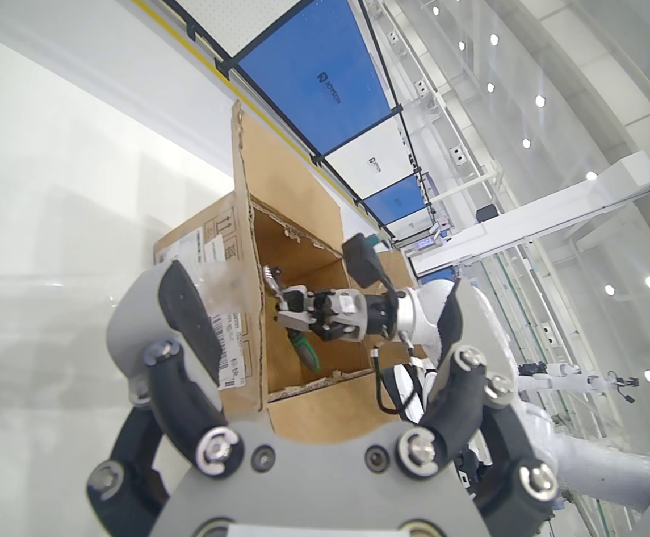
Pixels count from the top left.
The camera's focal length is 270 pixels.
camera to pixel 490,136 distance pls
roughly 5.44 m

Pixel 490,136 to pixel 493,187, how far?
roughly 1.05 m

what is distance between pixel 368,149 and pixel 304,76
roughly 1.19 m

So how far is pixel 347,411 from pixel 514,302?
roughly 6.81 m

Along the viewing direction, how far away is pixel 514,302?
roughly 5.78 m

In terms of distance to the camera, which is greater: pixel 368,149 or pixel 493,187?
pixel 493,187

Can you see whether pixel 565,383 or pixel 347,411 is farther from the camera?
pixel 565,383

